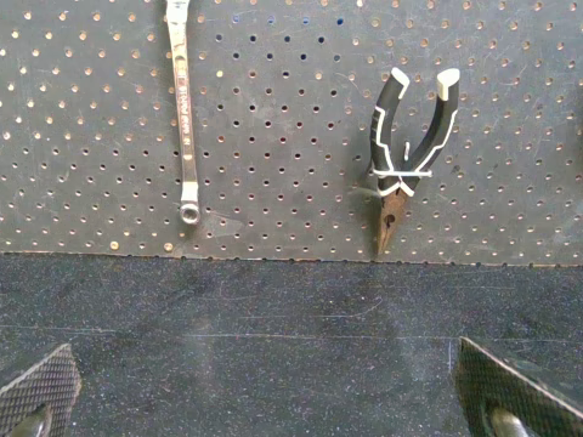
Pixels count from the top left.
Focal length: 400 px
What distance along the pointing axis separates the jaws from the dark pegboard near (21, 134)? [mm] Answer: The dark pegboard near (21, 134): 246 mm.
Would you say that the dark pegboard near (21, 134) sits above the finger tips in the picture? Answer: Yes.
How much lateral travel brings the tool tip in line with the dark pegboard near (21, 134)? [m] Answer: My estimate is 0.216 m to the left.
